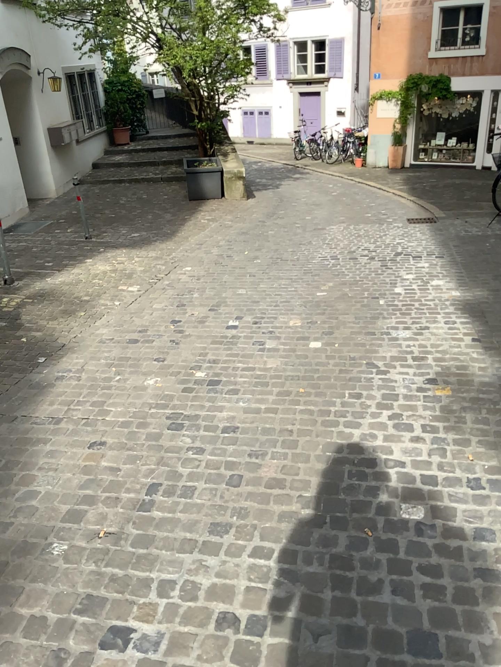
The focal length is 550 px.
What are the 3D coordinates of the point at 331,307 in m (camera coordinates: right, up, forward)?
(0.67, 0.15, 4.52)

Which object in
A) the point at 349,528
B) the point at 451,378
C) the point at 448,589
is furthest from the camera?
the point at 451,378

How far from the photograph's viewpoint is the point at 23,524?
2.27 metres

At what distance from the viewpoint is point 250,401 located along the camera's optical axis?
3115mm

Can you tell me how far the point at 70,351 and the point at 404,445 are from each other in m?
2.42

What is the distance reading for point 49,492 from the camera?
245 cm

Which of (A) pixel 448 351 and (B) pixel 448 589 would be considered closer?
(B) pixel 448 589

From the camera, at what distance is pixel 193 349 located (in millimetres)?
3857

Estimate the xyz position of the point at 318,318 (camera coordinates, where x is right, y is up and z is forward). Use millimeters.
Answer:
(537, 65, 4305)

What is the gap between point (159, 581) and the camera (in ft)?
6.38

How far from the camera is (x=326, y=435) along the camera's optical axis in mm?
2738

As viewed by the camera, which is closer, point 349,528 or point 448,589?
point 448,589

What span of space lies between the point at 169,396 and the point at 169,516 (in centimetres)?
105

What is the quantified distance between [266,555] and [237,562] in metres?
0.11

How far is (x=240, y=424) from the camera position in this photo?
9.47 ft

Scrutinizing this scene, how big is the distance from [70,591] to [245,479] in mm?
836

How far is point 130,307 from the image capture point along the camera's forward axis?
4727 mm

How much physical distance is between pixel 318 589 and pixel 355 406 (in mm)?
1256

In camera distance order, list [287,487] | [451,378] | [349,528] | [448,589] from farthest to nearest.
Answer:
1. [451,378]
2. [287,487]
3. [349,528]
4. [448,589]

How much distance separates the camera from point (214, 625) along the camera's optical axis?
1755 mm

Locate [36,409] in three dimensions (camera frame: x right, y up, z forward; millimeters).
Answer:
(-1224, -477, 3182)

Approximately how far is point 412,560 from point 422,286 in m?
3.29
